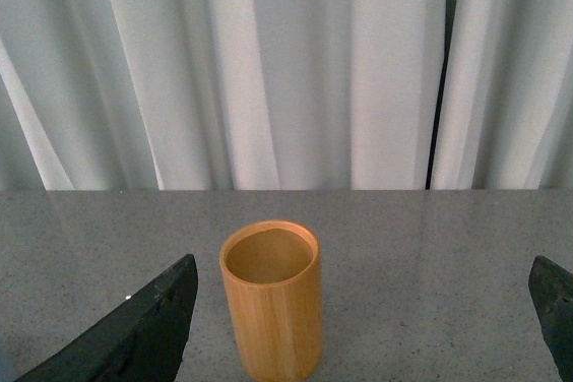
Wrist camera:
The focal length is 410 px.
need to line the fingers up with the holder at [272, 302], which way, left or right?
Left
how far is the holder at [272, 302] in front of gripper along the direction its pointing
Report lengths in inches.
5.5 inches
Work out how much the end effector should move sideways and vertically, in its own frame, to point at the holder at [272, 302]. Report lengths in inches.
Left by 1.8 inches / down by 6.5 inches
